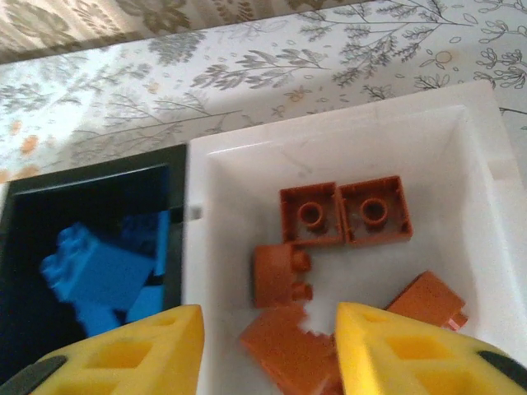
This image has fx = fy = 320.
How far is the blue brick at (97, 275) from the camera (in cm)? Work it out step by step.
Real size ≈ 4.8 cm
Opposite edges: (54, 255), (138, 294)
Size in the image = √((138 - 54)² + (294 - 255)²) = 93 px
Depth = focal length · real size / size in the image = 320 · 4.8 / 93 = 16.5 cm
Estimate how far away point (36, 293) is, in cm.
17.8
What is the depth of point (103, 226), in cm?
21.1
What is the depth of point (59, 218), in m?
0.192
